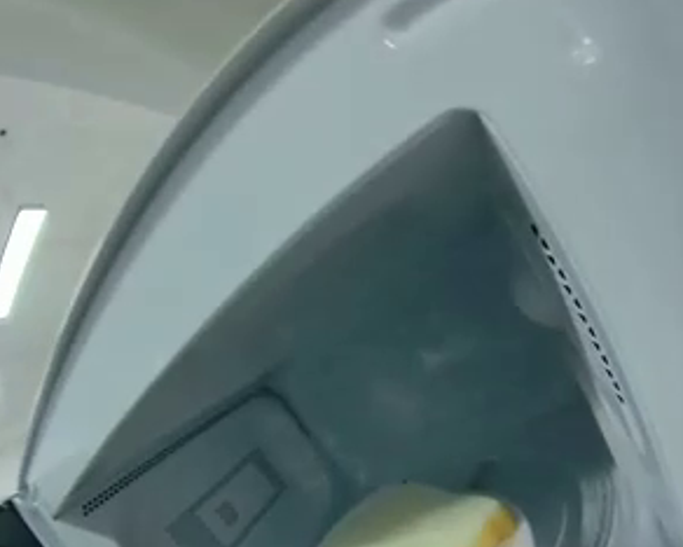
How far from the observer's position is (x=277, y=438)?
0.367 metres

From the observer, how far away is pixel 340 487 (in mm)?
362

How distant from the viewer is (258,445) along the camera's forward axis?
1.135 feet

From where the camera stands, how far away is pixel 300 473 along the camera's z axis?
0.354m

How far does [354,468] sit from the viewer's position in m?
0.375

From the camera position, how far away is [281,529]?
291 mm

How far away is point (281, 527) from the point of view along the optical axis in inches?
11.52
